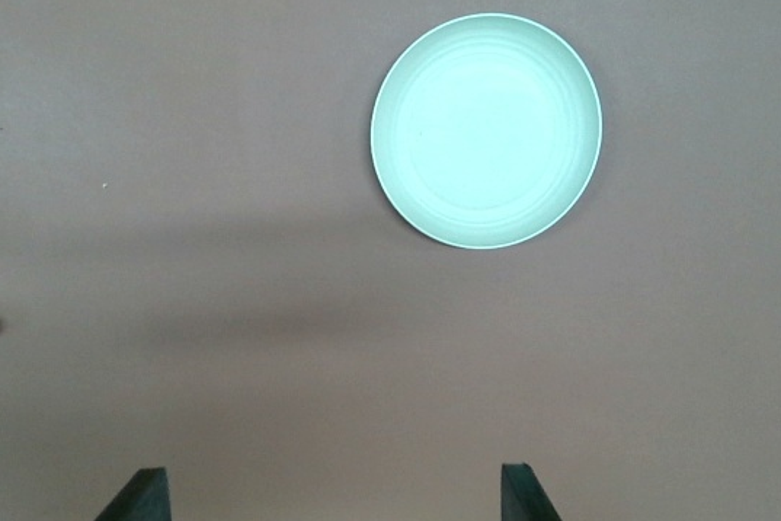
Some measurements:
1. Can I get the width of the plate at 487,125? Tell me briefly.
From the image, the width of the plate at 487,125 is estimated at 225 mm.
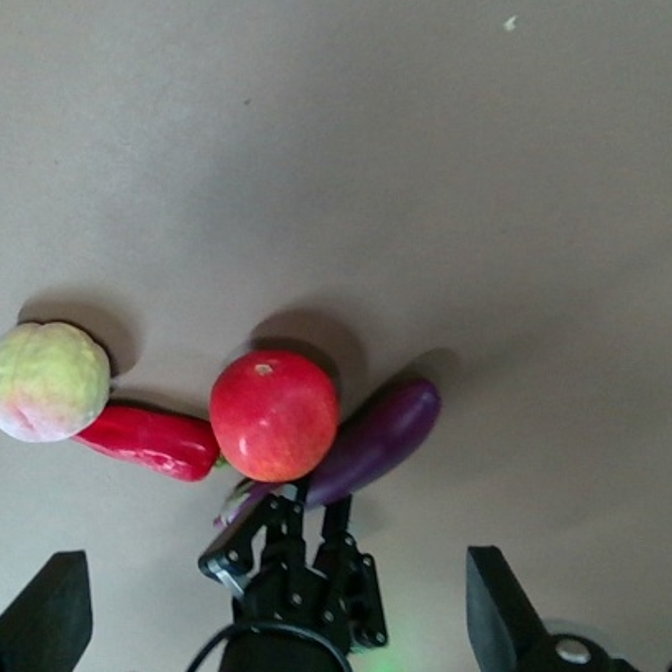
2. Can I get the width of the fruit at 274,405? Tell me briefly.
From the image, the width of the fruit at 274,405 is estimated at 72 mm.
